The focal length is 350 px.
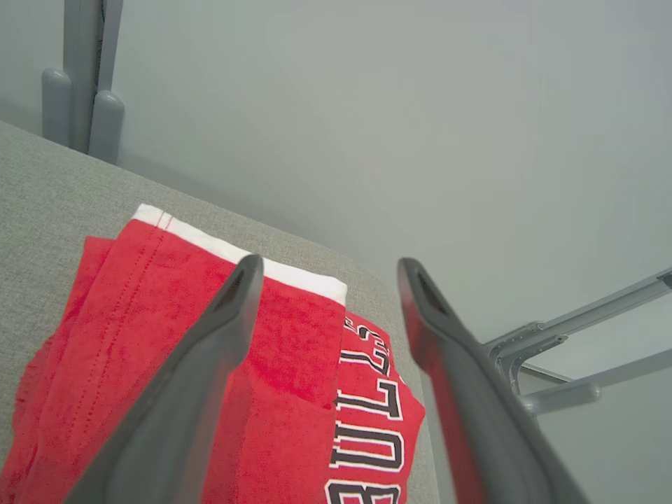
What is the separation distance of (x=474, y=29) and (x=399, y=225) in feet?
1.077

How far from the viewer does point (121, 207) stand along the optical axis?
0.856ft

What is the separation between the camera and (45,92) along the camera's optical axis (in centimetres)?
44.5

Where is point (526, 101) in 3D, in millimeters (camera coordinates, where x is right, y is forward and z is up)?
(256, 454, 202)

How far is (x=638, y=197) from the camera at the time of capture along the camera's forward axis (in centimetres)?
57.0

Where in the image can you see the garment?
(168,337)

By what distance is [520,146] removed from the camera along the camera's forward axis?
0.507 meters

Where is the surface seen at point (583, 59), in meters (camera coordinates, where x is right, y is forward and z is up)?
(0.305, 0.409, 0.237)

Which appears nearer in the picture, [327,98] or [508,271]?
[327,98]

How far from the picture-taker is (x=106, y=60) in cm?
42.4

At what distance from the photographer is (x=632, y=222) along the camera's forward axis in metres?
0.605

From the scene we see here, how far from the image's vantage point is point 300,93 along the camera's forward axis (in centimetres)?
45.6

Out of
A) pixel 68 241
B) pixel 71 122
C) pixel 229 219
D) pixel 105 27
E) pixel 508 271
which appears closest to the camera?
pixel 68 241

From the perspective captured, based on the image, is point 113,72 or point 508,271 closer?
point 113,72

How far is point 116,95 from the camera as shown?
462 millimetres

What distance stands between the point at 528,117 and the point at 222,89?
42.3 cm

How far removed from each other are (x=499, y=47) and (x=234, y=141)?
1.236 ft
